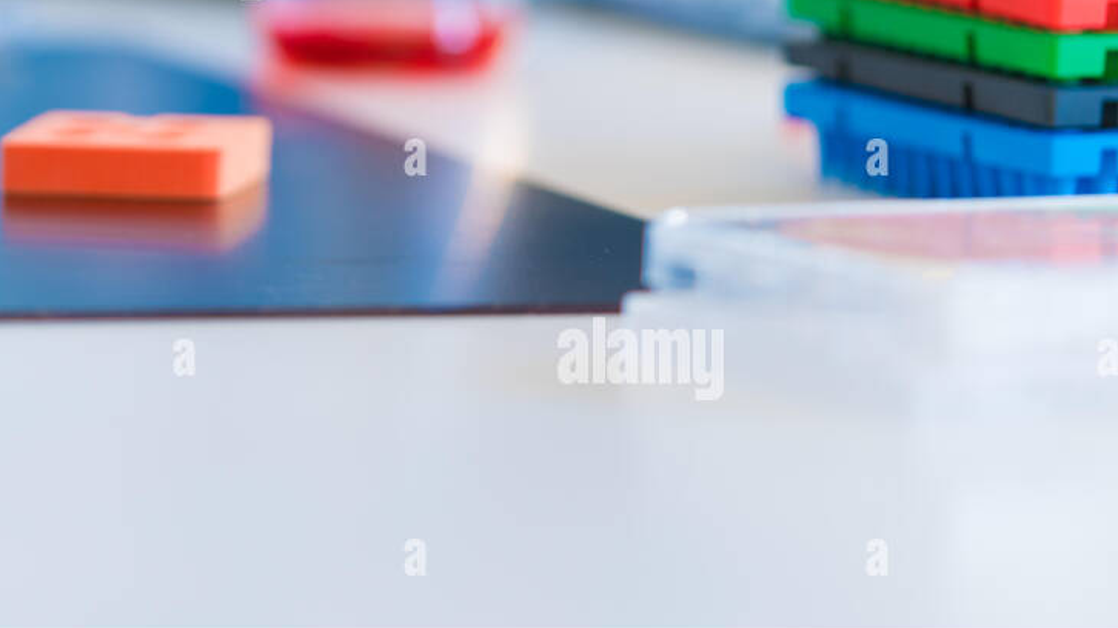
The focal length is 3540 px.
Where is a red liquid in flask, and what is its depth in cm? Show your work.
Position in the image: (385, 30)
Opposite edges: (264, 22), (505, 34)
Size in the image = √((505 - 264)² + (34 - 22)²) = 241 px
Real size ≈ 6.5 cm
Distance from the camera = focal length · real size / size in the image = 3540 · 6.5 / 241 = 95.5 cm
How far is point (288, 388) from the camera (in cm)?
66.1
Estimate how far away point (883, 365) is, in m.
0.638
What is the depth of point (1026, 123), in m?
0.728
